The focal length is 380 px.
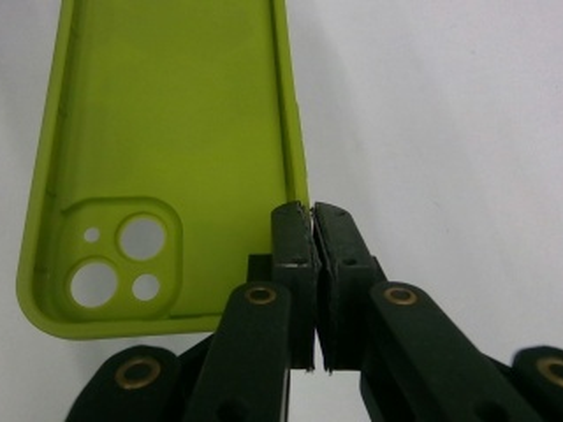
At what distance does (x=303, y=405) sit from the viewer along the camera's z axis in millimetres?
183

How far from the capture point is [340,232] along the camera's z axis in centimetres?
8.6

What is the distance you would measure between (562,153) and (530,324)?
112 millimetres

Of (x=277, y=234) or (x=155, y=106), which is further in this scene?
(x=155, y=106)

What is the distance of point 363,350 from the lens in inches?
2.96

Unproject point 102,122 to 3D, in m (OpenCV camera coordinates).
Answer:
(-0.047, -0.024, 0.100)

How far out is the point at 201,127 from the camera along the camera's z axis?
106 millimetres

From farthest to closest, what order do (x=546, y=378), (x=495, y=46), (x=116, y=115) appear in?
(x=495, y=46)
(x=116, y=115)
(x=546, y=378)

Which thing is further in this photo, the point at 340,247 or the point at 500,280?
the point at 500,280

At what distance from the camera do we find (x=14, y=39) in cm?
18.3

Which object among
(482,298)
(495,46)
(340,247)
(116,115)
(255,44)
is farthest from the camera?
(495,46)

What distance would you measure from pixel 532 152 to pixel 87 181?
0.841 feet

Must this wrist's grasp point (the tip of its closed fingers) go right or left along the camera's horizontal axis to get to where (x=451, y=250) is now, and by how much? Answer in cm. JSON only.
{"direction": "right", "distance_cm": 8.9}

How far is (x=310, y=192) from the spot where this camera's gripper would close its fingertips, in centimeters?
9.3

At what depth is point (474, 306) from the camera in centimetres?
21.4

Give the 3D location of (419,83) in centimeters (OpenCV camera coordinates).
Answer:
(8.3, -7.7, 23.2)

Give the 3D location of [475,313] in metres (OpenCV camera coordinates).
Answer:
(0.108, 0.057, 0.213)

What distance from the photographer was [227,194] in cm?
9.9

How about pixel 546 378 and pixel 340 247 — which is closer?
pixel 546 378

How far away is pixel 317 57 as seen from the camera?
0.720 feet

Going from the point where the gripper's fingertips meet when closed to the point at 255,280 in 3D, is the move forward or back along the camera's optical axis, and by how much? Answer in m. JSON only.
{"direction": "back", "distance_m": 0.035}

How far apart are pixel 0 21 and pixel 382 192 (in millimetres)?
212

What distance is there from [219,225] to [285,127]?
33 mm

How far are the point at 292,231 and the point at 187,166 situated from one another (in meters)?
0.04

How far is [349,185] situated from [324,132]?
32 millimetres

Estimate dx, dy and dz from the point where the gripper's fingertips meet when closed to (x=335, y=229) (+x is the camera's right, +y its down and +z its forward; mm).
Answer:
(5, -2, -25)

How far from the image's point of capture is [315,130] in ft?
0.69
